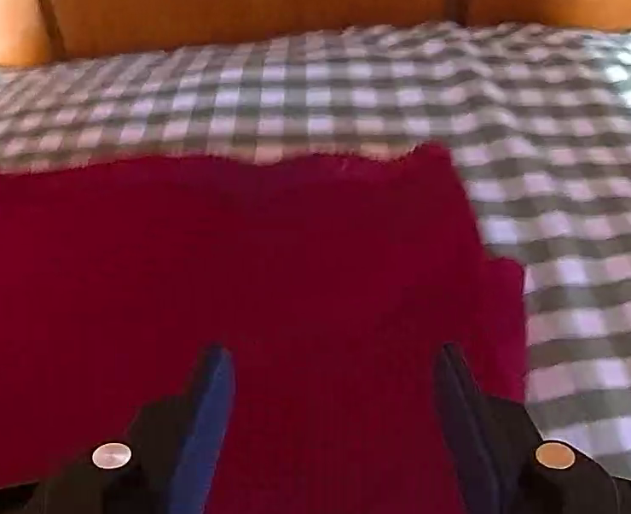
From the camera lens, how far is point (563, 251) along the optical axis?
23.7cm

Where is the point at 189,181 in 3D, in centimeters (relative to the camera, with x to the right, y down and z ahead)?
(-6.1, -3.6, 24.9)

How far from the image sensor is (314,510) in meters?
0.158

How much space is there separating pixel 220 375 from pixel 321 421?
81mm

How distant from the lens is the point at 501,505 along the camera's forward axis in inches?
2.81

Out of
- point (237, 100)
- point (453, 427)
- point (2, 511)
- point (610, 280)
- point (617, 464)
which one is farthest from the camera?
point (237, 100)

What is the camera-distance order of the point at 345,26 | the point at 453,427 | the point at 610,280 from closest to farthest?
the point at 453,427 < the point at 610,280 < the point at 345,26

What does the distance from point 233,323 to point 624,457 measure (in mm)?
161

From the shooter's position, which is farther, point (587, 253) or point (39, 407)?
point (587, 253)

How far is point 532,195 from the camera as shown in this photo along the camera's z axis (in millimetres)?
262

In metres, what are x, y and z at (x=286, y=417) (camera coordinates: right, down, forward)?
(-0.011, 0.057, 0.180)

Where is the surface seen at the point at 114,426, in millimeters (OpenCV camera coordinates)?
(-75, 63, 179)

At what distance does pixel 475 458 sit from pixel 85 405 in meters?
0.153

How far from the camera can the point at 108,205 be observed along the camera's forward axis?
9.54 inches

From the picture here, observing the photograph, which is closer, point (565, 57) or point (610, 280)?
point (610, 280)

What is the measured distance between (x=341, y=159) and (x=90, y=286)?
0.439 ft

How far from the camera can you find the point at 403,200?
0.778 ft

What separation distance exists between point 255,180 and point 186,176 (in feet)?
0.115

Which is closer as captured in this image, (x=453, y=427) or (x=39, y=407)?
(x=453, y=427)

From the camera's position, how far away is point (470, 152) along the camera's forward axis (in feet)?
0.945

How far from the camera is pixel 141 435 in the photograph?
0.085 meters

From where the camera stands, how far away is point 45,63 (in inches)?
18.73

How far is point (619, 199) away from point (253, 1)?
1.167ft
